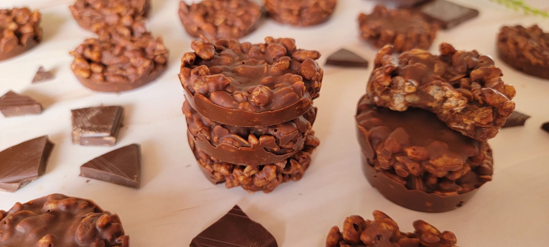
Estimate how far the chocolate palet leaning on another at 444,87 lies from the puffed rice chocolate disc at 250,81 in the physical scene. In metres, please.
0.082
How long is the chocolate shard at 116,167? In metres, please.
0.030
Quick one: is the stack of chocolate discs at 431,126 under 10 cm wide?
yes
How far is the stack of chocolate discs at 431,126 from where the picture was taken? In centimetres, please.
22.2
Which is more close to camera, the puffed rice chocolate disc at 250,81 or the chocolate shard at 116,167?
puffed rice chocolate disc
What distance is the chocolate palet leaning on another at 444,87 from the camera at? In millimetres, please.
214
